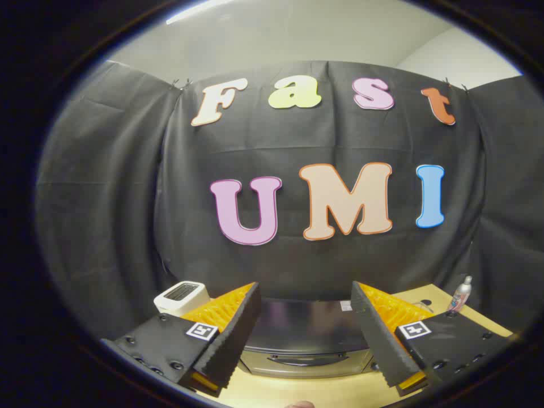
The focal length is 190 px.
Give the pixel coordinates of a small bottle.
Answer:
(460,294)

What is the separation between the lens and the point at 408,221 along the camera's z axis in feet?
1.912

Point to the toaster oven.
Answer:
(304, 334)

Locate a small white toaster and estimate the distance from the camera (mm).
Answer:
(182,296), 478 mm

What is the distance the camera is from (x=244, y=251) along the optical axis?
2.296ft

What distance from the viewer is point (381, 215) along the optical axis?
0.602m

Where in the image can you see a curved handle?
[306, 360]

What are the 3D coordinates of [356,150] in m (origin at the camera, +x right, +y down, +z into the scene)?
(0.304, -0.236, 0.617)

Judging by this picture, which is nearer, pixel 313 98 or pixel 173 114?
pixel 313 98

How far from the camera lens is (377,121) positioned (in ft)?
1.966

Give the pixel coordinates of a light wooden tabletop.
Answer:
(312, 391)

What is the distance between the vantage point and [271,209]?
2.215ft

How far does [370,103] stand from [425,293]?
3.302ft

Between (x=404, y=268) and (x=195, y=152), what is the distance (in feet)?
3.495

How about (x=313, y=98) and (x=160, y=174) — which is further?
(x=160, y=174)

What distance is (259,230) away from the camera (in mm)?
685

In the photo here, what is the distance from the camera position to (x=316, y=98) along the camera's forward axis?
652 mm

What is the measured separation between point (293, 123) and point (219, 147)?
12.48 inches

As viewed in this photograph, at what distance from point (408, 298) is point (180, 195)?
43.71 inches

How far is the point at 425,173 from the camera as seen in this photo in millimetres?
561

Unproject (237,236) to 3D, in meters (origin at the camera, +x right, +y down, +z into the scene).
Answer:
(-0.136, 0.141, 0.702)
